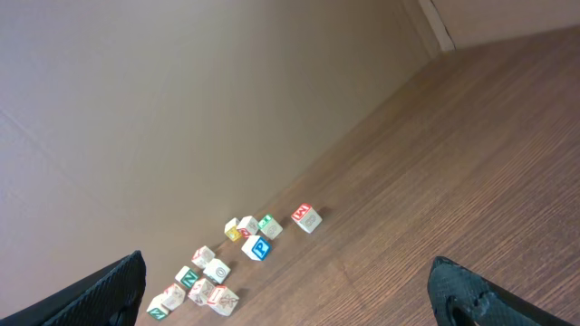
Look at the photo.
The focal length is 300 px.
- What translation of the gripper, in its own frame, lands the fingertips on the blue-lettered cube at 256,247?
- Left 0.053 metres, down 0.262 metres and forward 0.314 metres.
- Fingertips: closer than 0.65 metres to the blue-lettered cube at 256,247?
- Yes.
